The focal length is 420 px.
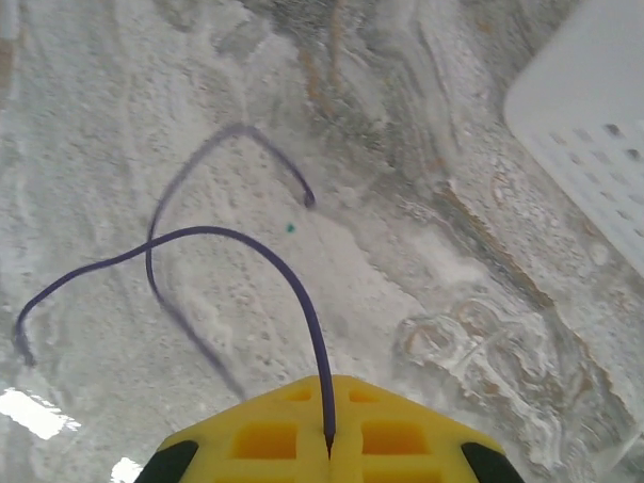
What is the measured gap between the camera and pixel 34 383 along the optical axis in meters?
0.144

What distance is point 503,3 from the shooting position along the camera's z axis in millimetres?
189

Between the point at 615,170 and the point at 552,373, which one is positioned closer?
the point at 615,170

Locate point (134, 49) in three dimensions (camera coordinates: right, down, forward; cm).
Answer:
(-6.9, -7.1, 15.4)

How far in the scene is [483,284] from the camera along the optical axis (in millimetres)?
184

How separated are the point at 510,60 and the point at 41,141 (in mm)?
196

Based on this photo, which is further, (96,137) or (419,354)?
(419,354)

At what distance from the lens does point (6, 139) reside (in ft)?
0.472

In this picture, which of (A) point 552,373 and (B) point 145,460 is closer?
(B) point 145,460

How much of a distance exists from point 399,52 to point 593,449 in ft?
0.668

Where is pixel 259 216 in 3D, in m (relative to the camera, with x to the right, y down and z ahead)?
(-0.024, -0.009, 0.163)

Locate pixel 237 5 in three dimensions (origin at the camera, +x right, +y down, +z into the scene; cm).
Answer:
(-3.3, -9.2, 16.2)

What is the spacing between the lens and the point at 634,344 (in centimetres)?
20.2

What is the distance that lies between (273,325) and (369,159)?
78mm

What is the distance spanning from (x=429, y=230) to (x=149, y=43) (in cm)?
13.2

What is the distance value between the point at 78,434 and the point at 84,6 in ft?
0.504

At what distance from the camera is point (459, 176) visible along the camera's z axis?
0.598 feet

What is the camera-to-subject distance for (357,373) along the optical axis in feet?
0.559

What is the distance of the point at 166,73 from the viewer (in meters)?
0.156

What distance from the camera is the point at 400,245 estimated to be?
176 mm

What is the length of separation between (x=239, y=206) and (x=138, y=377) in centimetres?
7.3
